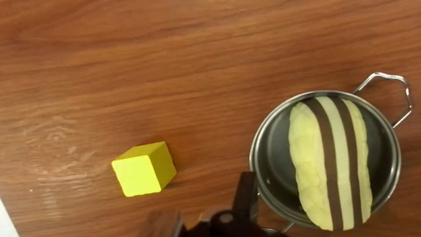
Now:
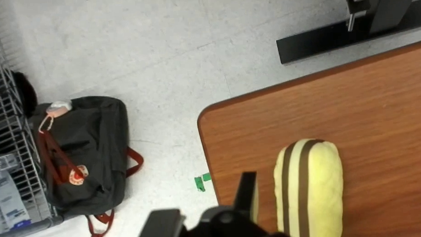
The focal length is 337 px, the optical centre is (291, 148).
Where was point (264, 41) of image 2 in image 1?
out of view
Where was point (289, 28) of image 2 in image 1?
out of view
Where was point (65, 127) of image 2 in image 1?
out of view
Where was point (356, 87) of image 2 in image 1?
out of view
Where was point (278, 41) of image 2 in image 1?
out of view
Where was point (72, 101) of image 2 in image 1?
out of view
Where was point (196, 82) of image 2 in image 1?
out of view
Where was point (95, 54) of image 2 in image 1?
out of view
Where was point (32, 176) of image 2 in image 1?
out of view
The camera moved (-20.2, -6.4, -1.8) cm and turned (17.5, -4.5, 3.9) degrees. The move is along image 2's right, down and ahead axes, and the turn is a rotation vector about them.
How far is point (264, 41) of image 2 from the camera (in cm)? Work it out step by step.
Same point in image 1: out of view, so can't triangulate
Estimated depth ≈ 97.7 cm
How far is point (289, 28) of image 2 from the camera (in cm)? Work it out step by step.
Same point in image 1: out of view, so can't triangulate
Estimated depth ≈ 96.3 cm
